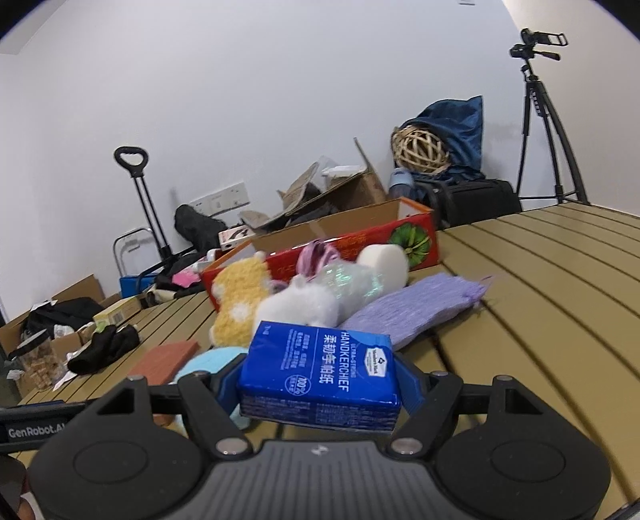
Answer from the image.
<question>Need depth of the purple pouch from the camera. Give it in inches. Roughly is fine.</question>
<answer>The camera is 9 in from the purple pouch.</answer>
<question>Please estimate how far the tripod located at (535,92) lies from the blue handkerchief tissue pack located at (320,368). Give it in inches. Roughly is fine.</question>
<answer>It comes to 44 in.</answer>
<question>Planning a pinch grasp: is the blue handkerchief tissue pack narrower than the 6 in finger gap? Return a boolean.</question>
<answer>true</answer>
